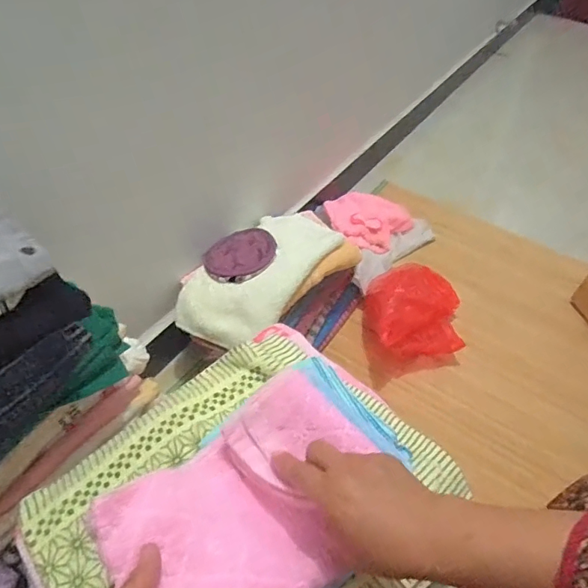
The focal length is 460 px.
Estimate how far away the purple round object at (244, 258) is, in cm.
88.4
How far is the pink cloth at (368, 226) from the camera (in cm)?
117.7
